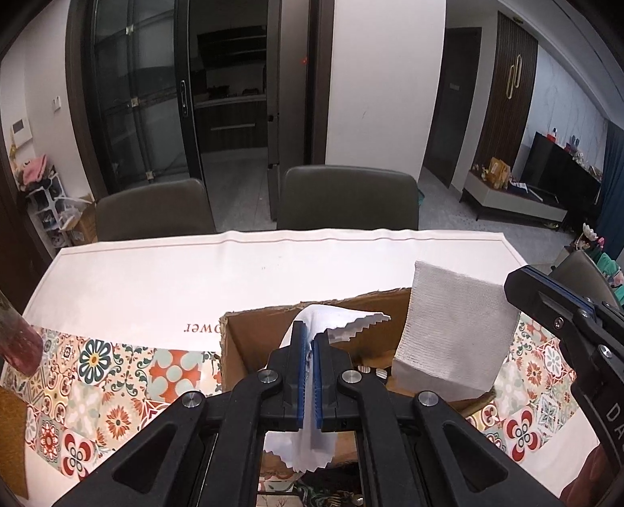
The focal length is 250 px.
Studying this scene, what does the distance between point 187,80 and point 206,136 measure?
2127mm

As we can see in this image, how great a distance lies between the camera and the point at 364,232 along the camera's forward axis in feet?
1.90

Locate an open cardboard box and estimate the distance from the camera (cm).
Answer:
[251,342], 25.1 cm

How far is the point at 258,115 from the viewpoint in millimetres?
2762

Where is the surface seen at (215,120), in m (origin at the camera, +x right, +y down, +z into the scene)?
(-1.252, -1.754, 2.718)

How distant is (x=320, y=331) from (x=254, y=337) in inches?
6.21

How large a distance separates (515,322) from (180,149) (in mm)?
1618

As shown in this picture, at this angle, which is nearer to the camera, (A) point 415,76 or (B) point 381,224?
(B) point 381,224

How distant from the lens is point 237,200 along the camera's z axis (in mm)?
2102

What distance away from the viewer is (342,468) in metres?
0.18

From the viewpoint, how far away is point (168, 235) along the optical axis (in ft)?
1.85

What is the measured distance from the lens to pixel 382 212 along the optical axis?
2.049 feet

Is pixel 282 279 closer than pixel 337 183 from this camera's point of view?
Yes

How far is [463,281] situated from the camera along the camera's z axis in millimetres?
118

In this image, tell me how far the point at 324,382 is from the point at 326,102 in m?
1.29

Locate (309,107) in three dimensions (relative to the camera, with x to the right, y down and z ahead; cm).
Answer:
(-1.2, -79.8, 117.9)

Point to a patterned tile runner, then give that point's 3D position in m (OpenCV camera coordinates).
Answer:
(110, 374), at (-0.341, 0.198, 0.274)

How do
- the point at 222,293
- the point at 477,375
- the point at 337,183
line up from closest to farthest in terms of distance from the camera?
1. the point at 477,375
2. the point at 222,293
3. the point at 337,183

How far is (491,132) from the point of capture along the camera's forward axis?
1815mm

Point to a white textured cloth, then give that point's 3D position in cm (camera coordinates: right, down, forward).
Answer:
(451, 334), at (8.1, 4.6, 12.1)
